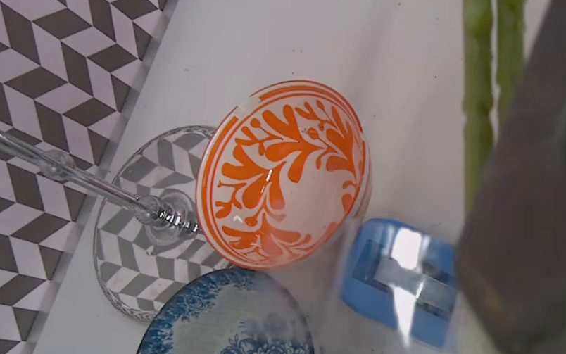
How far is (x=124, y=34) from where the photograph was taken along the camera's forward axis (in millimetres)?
526

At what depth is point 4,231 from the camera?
47.7cm

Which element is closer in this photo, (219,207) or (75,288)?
(219,207)

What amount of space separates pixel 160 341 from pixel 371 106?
0.665 feet

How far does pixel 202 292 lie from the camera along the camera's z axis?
328 mm

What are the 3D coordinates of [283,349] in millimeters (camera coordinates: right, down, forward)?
(0, 102, 308)

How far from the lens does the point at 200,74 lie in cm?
47.0

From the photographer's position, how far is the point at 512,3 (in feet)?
0.230

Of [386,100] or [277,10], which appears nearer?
[386,100]

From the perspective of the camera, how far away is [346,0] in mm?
411

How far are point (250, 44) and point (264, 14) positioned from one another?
28 mm

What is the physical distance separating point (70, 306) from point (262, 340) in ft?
0.648

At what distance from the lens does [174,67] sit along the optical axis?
19.36 inches

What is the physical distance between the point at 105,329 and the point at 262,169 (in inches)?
7.16

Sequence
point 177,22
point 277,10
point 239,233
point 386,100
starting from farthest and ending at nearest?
point 177,22, point 277,10, point 386,100, point 239,233

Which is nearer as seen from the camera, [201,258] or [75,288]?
[201,258]

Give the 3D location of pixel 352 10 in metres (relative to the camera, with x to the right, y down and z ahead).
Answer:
(0.059, -0.122, 0.404)

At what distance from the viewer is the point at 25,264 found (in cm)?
48.8

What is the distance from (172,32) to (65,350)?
0.866 feet

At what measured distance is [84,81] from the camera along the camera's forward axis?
20.01 inches

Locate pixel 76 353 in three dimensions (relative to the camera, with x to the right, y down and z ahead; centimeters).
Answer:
(-14.8, 13.1, 43.2)

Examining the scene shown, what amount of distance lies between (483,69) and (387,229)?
0.649 feet

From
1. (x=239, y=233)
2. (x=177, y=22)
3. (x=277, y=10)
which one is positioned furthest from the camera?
(x=177, y=22)
